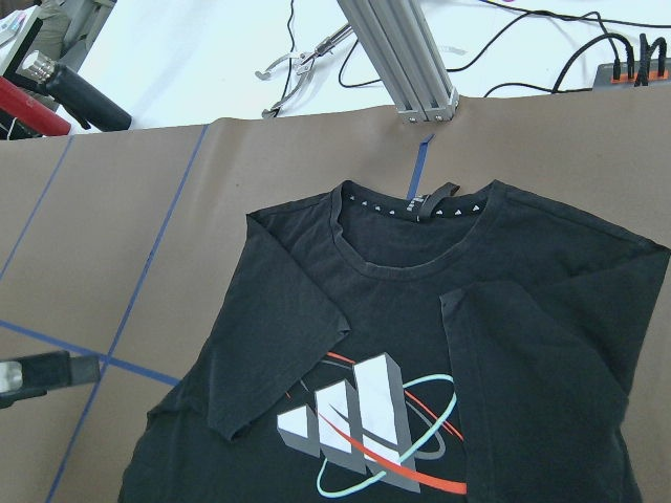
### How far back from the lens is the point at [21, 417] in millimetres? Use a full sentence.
The point at [21, 417] sits 717 millimetres from the camera.

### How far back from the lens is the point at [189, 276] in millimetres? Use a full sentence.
The point at [189, 276] sits 674 millimetres from the camera.

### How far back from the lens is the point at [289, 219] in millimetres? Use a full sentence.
The point at [289, 219] sits 622 millimetres from the camera.

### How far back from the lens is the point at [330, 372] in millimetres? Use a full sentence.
The point at [330, 372] sits 509 millimetres from the camera.

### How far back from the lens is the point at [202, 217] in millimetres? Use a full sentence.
The point at [202, 217] sits 712 millimetres from the camera.

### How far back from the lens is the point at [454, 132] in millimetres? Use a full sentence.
The point at [454, 132] sits 561 millimetres from the camera.

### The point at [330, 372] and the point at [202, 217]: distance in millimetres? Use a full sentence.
The segment joining the point at [330, 372] and the point at [202, 217] has a length of 330 millimetres.

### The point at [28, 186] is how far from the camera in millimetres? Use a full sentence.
The point at [28, 186] lies at roughly 1015 millimetres from the camera.

